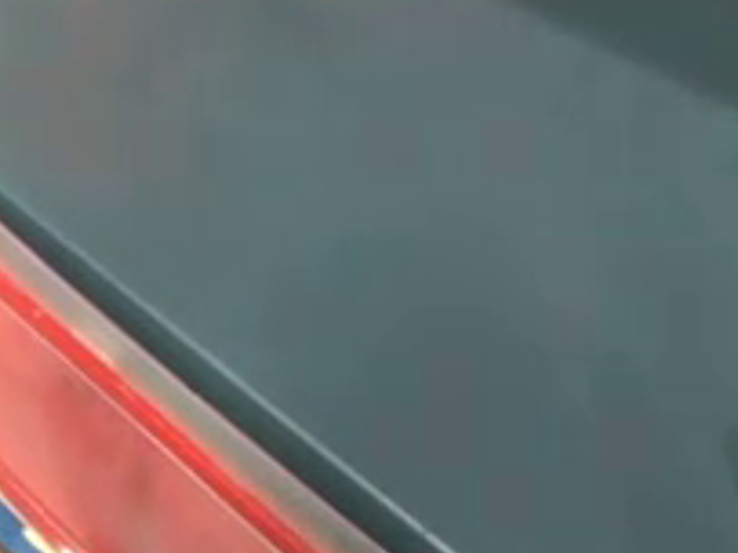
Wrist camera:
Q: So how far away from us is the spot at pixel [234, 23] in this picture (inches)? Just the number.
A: 11.0
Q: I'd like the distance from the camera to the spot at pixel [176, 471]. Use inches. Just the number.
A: 8.0
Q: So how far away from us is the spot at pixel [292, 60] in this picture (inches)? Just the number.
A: 10.7
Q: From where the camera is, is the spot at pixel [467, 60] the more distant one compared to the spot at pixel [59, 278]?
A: Yes.
